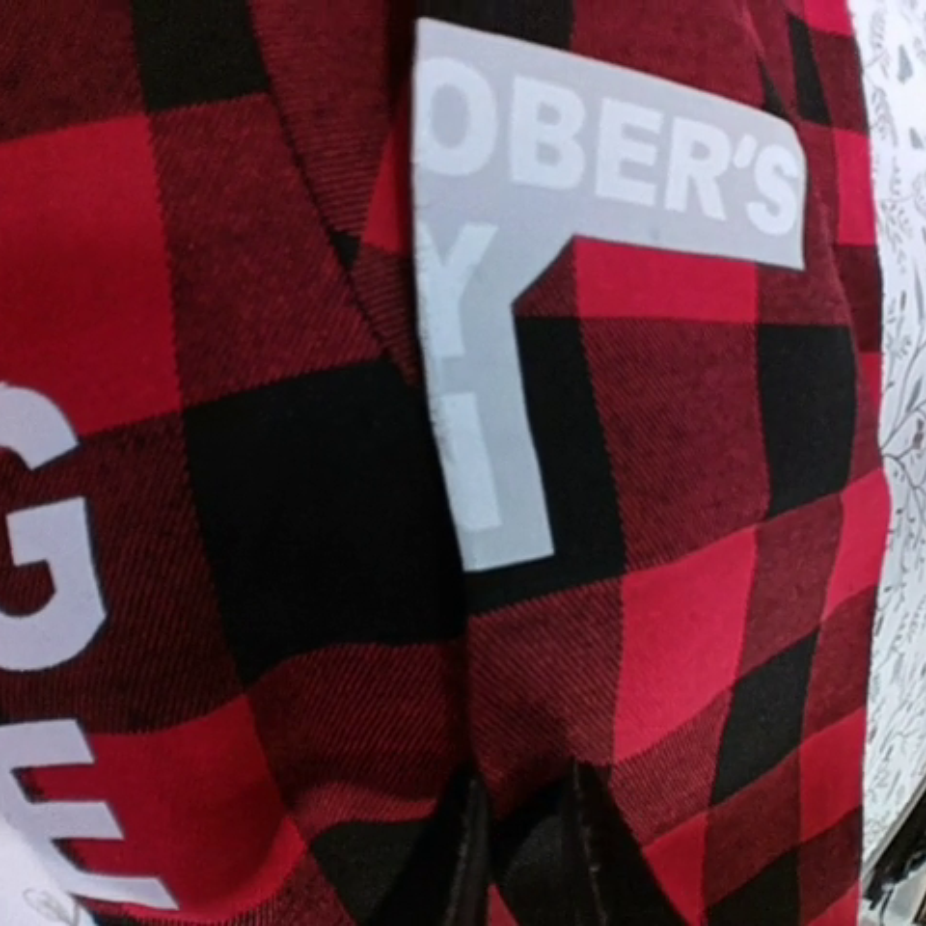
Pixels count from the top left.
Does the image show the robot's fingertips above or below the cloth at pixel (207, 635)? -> below
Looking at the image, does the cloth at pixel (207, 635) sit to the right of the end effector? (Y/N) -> N
